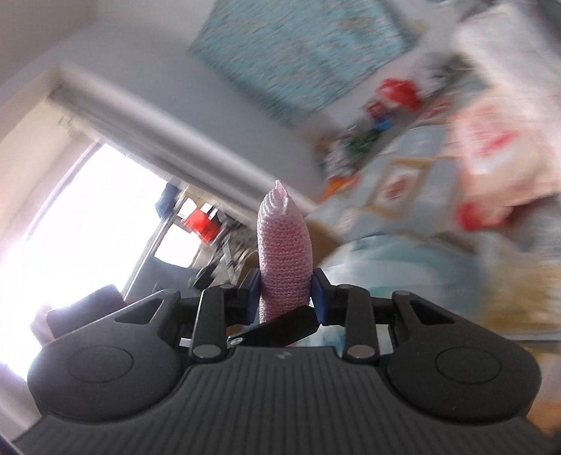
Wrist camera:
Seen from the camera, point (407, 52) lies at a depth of 129 cm.
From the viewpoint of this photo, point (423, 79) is 130 cm away.
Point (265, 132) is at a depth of 189 cm.
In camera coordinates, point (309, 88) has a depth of 172 cm.
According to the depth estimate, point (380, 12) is 114 cm from the camera.
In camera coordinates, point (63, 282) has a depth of 202 cm.
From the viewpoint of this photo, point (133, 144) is 165 cm away.
